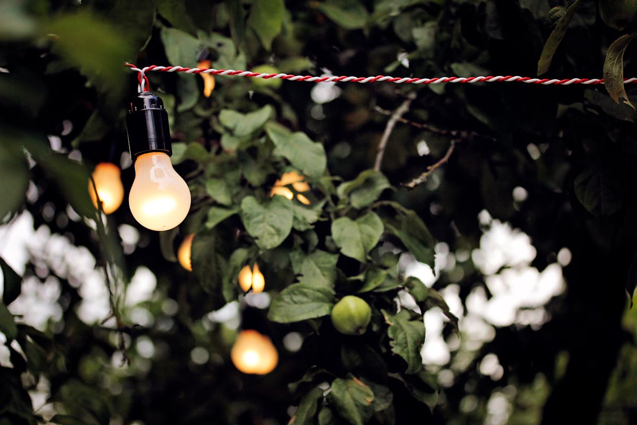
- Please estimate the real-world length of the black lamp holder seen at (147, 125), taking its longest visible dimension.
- 5.9 centimeters
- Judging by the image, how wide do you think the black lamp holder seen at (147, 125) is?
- 4.1 centimeters
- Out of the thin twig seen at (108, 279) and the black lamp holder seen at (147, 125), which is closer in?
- the black lamp holder
